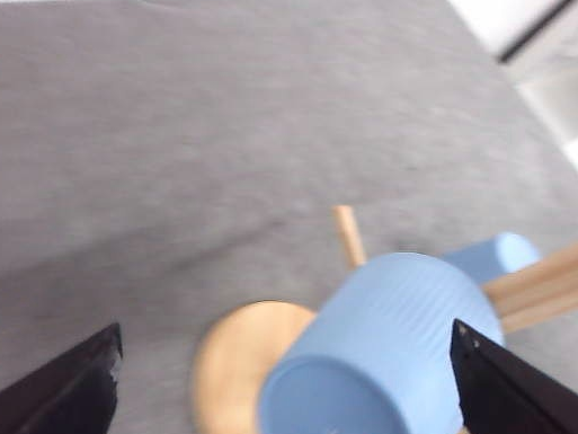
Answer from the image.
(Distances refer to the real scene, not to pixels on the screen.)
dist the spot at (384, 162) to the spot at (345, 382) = 477 mm
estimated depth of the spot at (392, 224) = 577 mm
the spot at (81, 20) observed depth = 499 mm
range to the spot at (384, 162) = 619 mm
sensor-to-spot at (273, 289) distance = 465 mm
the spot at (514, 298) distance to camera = 224 mm
